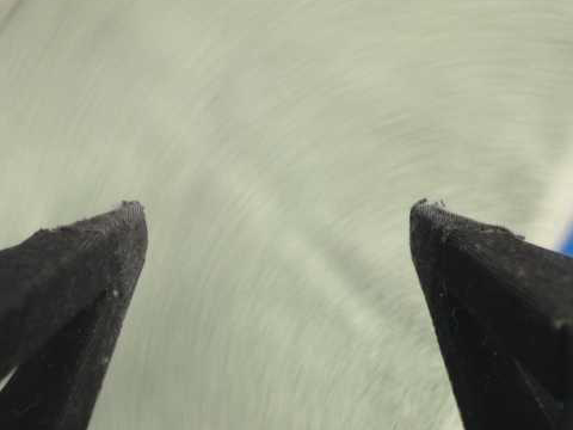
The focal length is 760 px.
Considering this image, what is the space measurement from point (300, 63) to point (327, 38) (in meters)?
0.01

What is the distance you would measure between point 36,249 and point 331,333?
16.2 centimetres

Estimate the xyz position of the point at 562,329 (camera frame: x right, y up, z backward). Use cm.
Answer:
(3.4, -1.4, -9.4)

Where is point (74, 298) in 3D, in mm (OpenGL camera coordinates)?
(-35, -14, -124)

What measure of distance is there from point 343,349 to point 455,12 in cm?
13.3

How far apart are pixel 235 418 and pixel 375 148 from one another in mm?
109

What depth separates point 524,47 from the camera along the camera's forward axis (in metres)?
0.28

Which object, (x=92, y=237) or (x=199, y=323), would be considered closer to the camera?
(x=92, y=237)

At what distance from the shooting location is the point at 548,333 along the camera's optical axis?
0.316 ft

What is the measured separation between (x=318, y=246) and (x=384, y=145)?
0.148 feet

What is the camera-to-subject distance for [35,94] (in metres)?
0.29

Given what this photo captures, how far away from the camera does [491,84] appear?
28.4cm

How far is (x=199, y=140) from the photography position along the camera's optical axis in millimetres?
284

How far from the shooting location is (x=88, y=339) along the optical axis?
0.14 metres

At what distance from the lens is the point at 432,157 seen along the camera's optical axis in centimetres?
28.0

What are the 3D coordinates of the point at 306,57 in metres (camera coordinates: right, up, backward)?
(0.007, 0.059, -0.287)

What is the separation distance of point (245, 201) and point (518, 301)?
0.593 feet

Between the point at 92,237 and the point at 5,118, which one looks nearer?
the point at 92,237

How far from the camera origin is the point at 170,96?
0.29m

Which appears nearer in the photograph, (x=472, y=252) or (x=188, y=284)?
(x=472, y=252)

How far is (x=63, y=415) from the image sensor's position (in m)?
0.13
